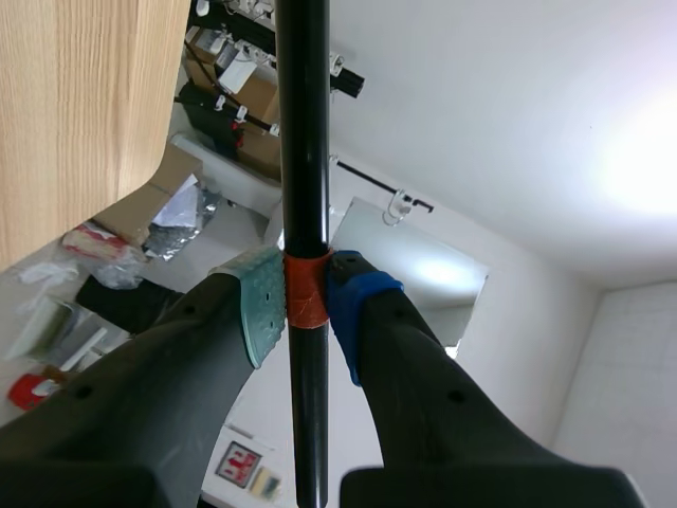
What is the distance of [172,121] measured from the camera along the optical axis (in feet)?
6.679

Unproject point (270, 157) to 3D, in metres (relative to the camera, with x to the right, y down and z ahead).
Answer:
(-0.390, -0.492, 2.159)

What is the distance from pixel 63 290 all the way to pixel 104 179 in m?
1.766

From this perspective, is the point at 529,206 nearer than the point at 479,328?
Yes

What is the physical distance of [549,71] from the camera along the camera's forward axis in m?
1.340

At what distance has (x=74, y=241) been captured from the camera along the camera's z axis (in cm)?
165.2

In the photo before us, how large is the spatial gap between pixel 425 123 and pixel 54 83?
1.742 meters

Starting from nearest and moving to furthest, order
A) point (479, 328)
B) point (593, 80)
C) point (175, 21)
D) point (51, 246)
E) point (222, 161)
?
point (175, 21)
point (593, 80)
point (51, 246)
point (222, 161)
point (479, 328)

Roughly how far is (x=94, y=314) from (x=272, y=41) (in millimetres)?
1484

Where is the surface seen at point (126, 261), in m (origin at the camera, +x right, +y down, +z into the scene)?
(-0.936, 0.044, 1.759)

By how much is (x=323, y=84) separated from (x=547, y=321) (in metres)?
2.652

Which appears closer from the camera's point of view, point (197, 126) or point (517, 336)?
point (197, 126)

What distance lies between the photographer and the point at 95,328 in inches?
76.70

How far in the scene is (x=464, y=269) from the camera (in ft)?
7.994

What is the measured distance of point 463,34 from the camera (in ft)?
4.479

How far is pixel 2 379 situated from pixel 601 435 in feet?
8.944

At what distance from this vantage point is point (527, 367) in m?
2.357

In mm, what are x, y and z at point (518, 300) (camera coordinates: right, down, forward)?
(1022, 285, 2430)

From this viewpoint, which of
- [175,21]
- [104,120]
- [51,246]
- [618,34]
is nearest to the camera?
[104,120]

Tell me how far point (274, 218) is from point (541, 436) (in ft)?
6.193

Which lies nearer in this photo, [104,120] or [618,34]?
[104,120]

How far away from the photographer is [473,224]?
247.4 centimetres

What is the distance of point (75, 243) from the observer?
1652mm
